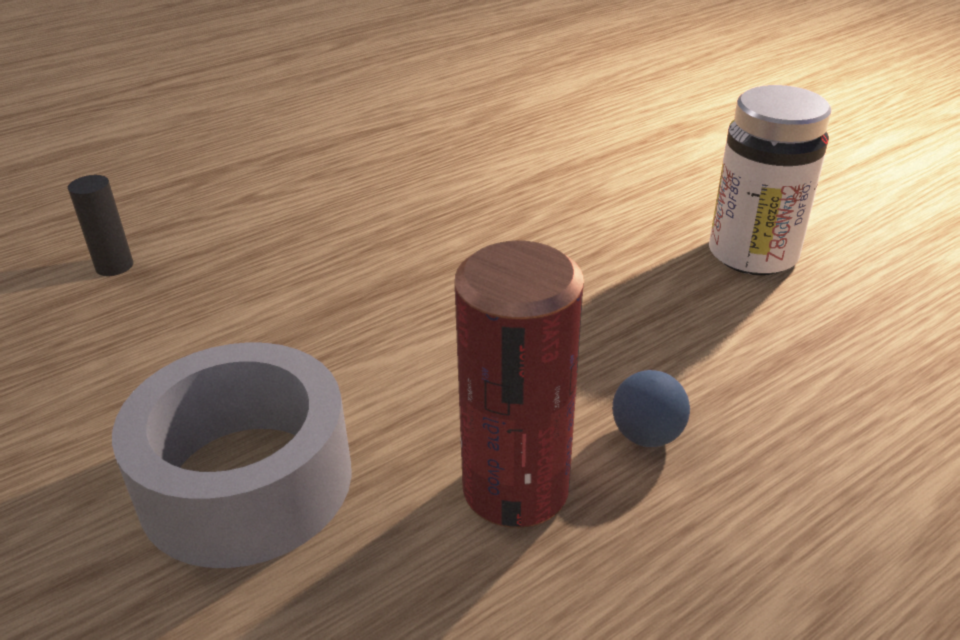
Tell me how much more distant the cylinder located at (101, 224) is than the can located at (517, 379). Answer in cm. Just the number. 21.4
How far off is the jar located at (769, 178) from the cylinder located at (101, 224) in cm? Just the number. 42.6
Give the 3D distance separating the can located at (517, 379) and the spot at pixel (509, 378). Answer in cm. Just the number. 0.3
